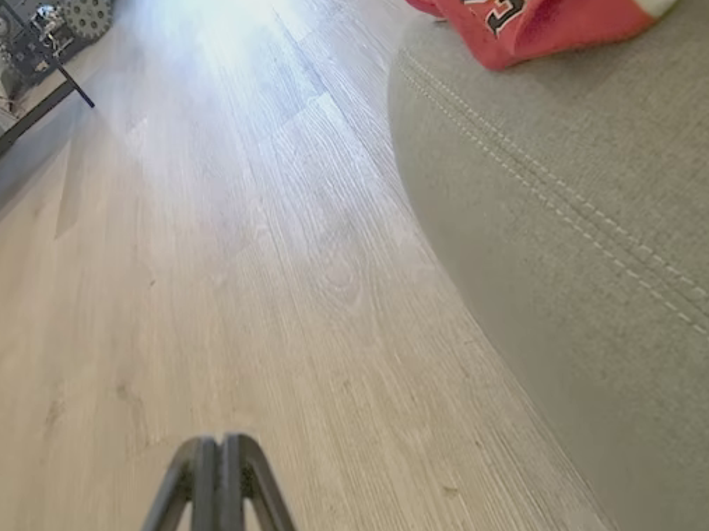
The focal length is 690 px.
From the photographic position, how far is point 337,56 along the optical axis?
1374 mm

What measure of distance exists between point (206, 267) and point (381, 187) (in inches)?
12.55

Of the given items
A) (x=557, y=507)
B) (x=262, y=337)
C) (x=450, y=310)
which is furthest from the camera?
(x=262, y=337)

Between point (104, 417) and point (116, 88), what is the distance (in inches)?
59.45

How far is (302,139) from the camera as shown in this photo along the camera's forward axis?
123.4 centimetres

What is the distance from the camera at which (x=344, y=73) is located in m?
1.310

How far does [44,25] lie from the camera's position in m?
3.109

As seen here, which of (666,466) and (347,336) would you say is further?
(347,336)

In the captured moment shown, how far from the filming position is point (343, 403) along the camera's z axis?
758mm

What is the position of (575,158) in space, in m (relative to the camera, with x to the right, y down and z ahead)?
(0.078, -0.038, 0.278)

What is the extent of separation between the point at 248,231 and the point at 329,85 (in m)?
0.344

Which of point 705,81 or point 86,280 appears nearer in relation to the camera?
point 705,81

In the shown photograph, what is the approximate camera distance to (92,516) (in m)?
0.847

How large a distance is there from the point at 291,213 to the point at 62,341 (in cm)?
52.9

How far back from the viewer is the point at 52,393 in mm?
1134

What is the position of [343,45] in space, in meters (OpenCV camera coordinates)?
(-0.029, -0.417, 1.402)

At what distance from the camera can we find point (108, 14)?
302.4cm

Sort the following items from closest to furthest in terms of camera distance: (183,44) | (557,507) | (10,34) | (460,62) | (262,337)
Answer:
(460,62), (557,507), (262,337), (183,44), (10,34)

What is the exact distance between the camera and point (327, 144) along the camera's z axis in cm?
117.2

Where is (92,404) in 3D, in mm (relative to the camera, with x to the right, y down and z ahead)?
(-411, 219, 1033)

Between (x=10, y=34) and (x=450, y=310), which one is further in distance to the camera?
(x=10, y=34)

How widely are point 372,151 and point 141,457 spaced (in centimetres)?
56.0

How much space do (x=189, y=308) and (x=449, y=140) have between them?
2.603ft
